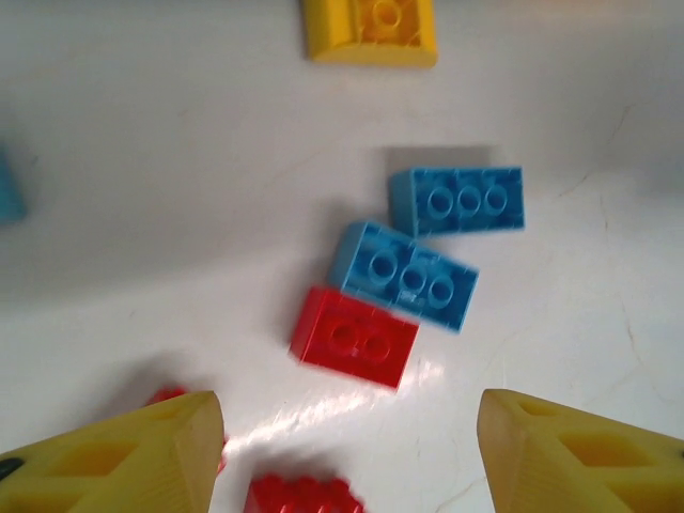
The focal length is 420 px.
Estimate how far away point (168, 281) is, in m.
0.170
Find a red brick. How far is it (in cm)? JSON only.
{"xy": [305, 497], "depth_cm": 17.4}
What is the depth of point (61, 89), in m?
0.155
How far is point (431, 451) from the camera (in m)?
0.219
